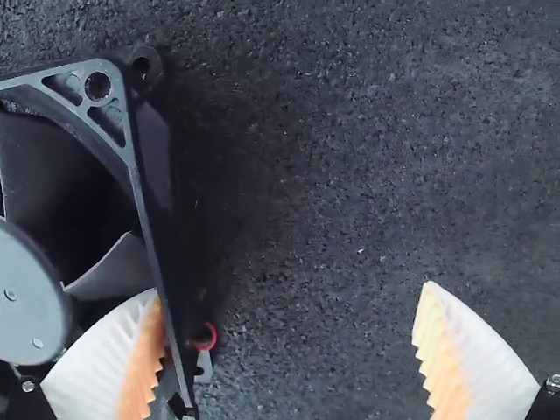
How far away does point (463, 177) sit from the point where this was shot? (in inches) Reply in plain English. Point (463, 177) lies at roughly 4.4 inches from the camera.
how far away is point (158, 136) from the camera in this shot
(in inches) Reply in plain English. Relative to the camera, point (158, 136) sits at a depth of 3.7 inches.
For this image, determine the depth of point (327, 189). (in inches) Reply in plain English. The depth of point (327, 189) is 4.4 inches.
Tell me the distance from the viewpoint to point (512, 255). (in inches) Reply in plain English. Judging by eye, point (512, 255) is 4.7 inches from the camera.
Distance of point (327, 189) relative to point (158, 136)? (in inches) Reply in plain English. The Euclidean distance from point (158, 136) to point (327, 189) measures 1.6 inches.
